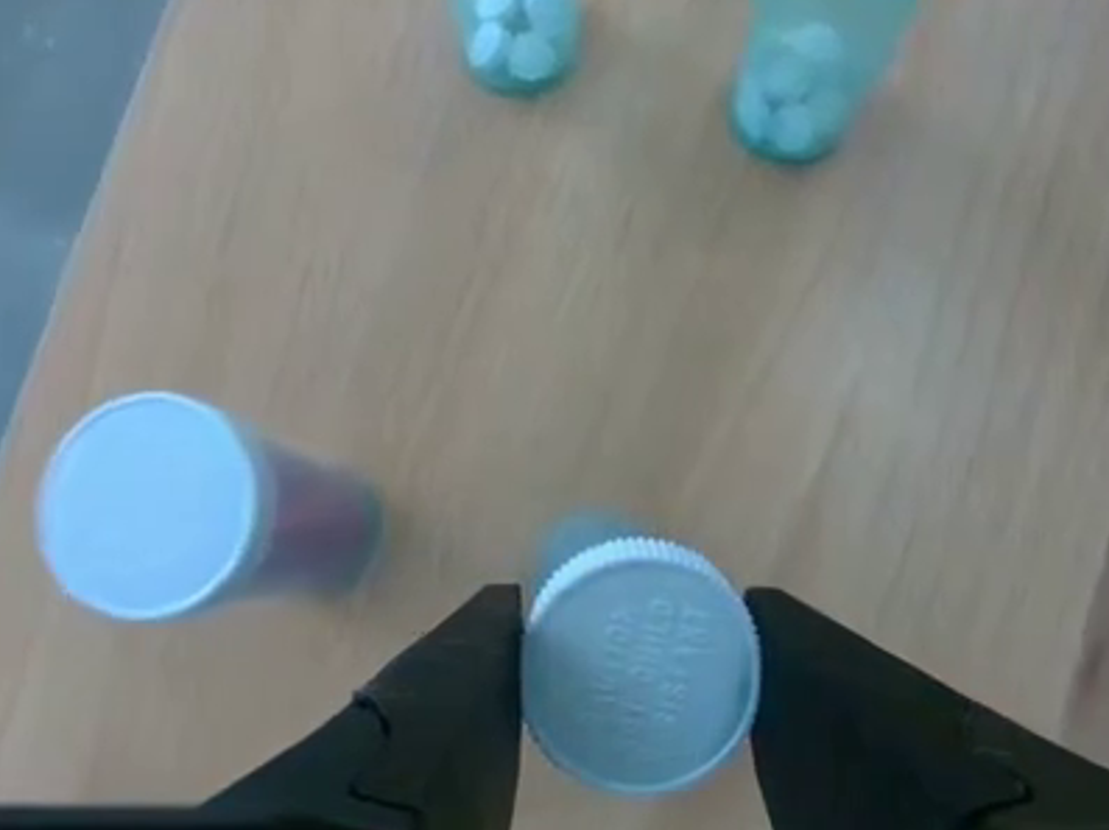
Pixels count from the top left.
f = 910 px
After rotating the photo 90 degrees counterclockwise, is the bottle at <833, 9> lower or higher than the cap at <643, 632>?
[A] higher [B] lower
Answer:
[A] higher
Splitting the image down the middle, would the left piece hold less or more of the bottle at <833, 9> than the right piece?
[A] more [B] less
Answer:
[B] less
